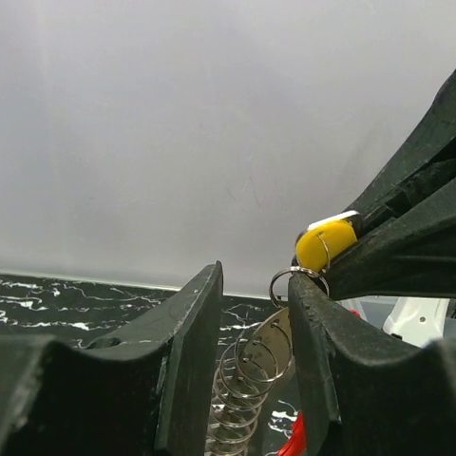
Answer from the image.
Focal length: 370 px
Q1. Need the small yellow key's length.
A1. About 23 mm

